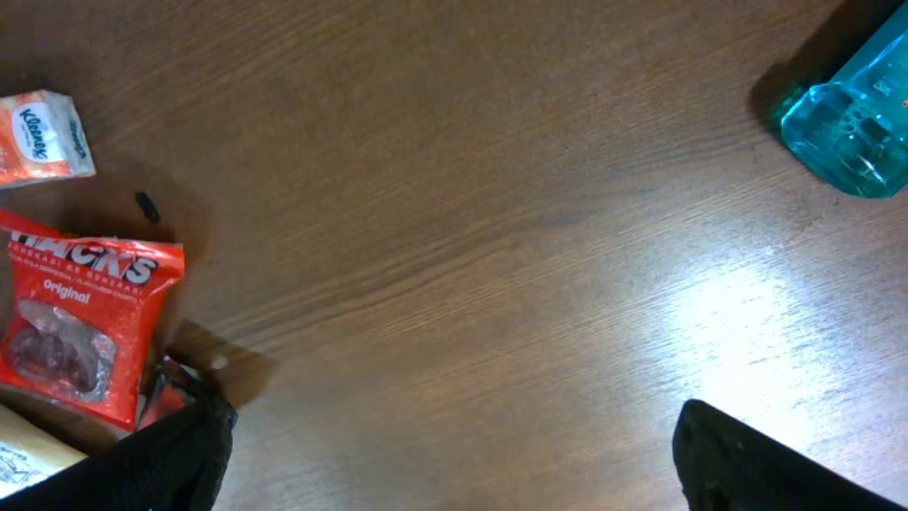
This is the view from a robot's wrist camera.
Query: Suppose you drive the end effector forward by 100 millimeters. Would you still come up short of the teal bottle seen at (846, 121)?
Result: Yes
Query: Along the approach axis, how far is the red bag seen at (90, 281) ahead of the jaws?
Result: 196 millimeters
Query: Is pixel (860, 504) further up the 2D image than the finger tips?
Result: No
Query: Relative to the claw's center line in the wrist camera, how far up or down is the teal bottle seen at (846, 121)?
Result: 31 millimeters up
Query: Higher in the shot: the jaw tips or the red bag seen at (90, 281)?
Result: The red bag seen at (90, 281)
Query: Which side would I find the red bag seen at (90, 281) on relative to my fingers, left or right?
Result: Left
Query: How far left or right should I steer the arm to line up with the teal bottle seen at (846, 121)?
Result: 231 millimeters to the right
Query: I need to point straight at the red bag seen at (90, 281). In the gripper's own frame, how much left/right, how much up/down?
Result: 242 millimeters to the left, 72 millimeters down
